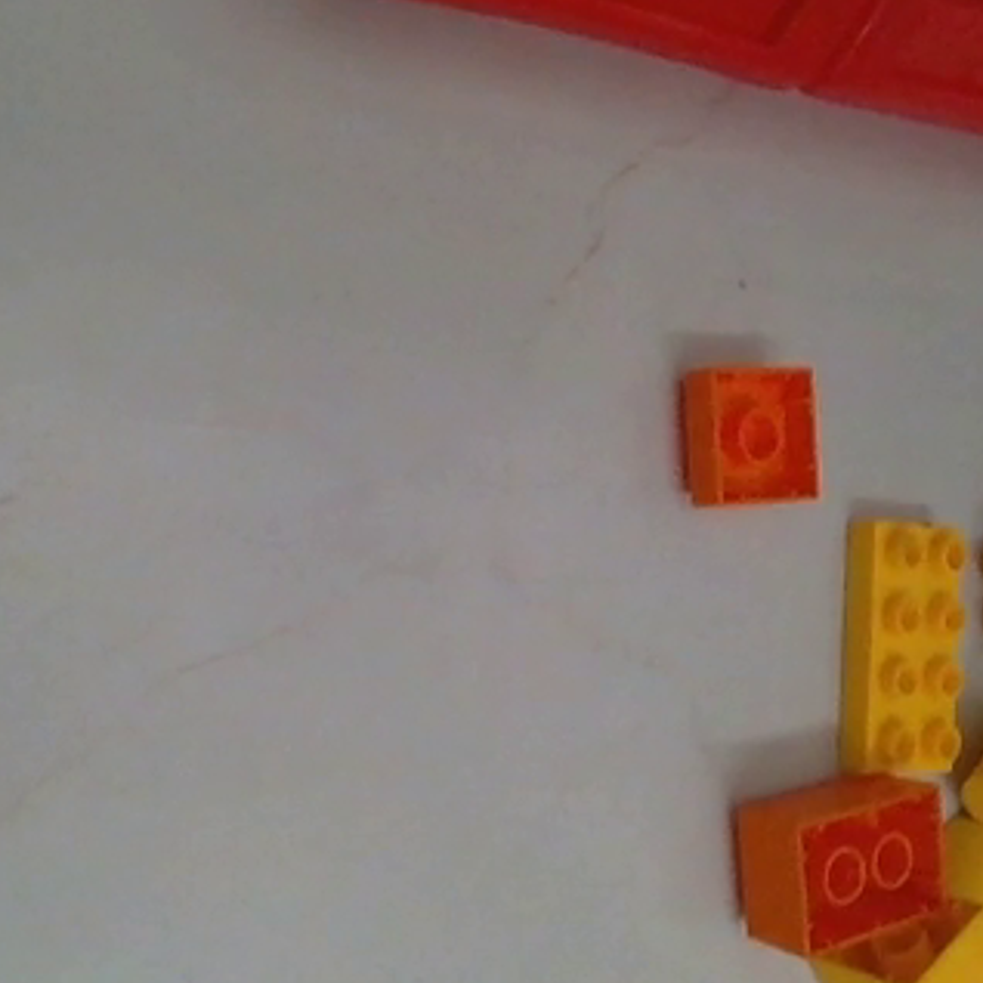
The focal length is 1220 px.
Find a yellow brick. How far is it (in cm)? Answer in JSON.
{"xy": [904, 567], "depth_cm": 29.9}
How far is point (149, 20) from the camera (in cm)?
23.0
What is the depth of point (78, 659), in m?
0.224
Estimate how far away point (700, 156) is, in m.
0.289
